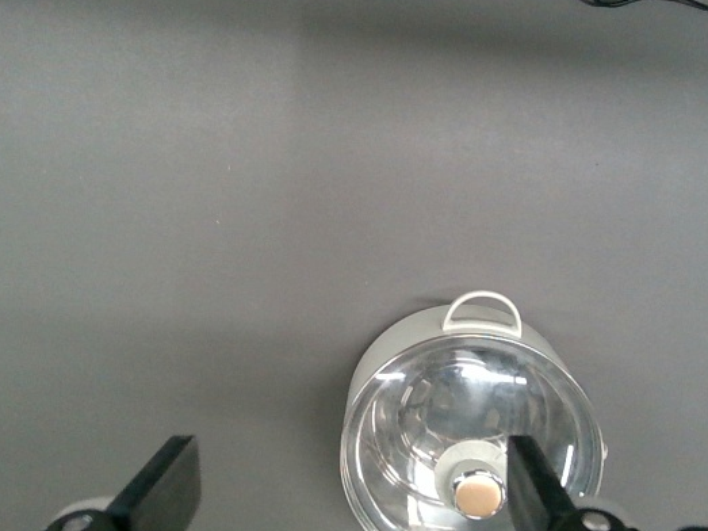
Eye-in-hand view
depth of the lidded grey pot at (471, 450)	438 millimeters
depth of the point at (129, 451)	641 millimeters
depth of the point at (443, 179)	571 millimeters
